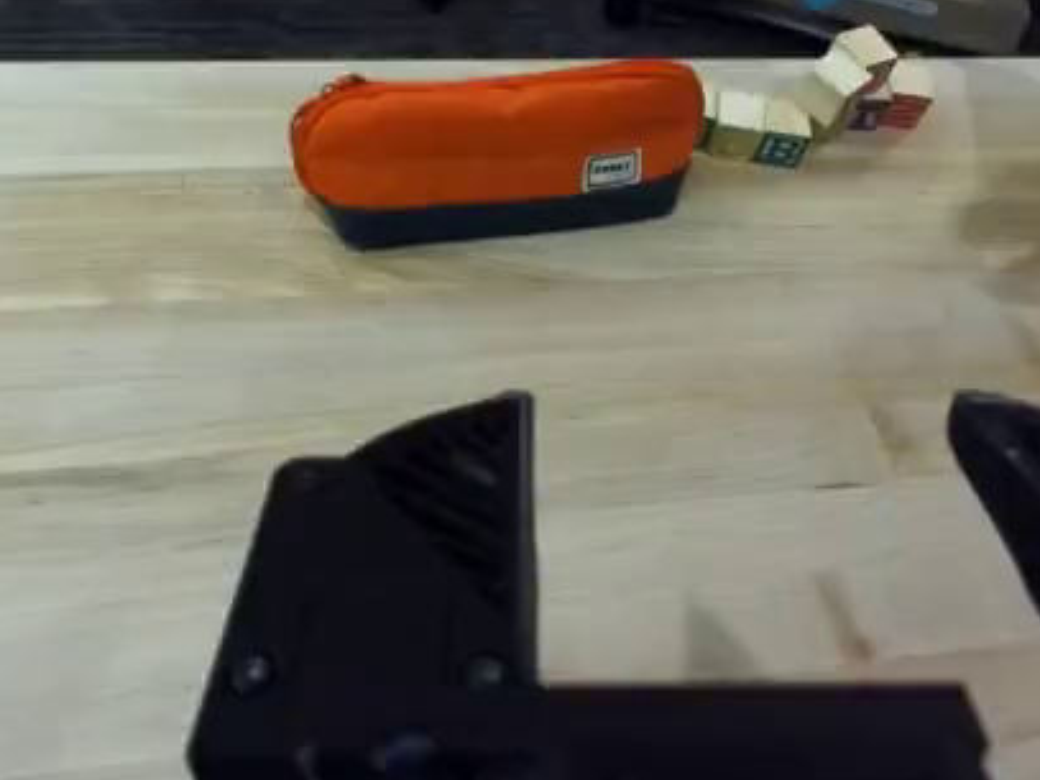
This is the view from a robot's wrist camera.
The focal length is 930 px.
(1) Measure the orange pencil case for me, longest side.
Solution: Roughly 0.227 metres.
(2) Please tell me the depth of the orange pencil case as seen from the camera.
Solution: Looks like 0.509 metres.
